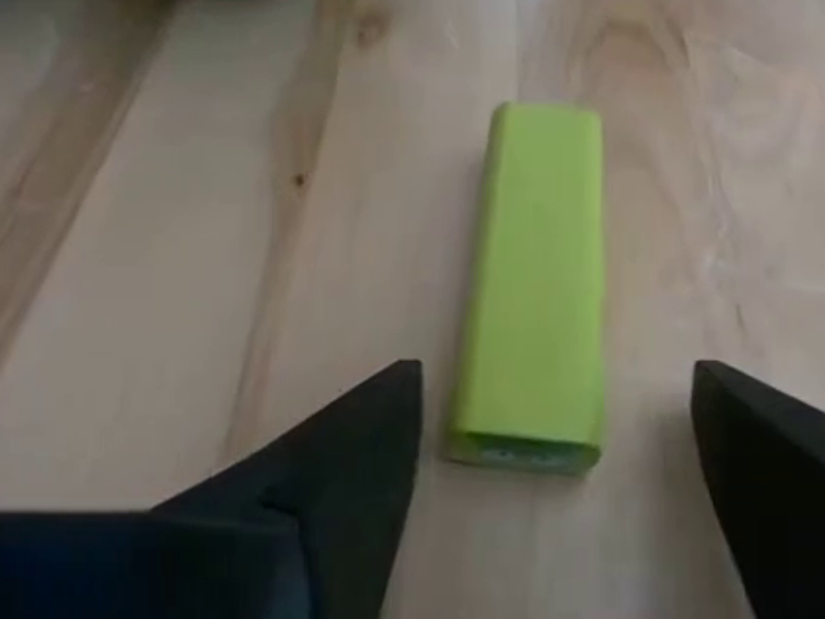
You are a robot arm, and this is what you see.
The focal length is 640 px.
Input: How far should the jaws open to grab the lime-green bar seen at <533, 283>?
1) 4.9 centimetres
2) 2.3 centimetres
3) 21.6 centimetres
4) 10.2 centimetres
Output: 2
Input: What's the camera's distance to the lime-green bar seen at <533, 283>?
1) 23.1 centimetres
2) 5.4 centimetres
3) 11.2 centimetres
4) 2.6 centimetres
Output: 3
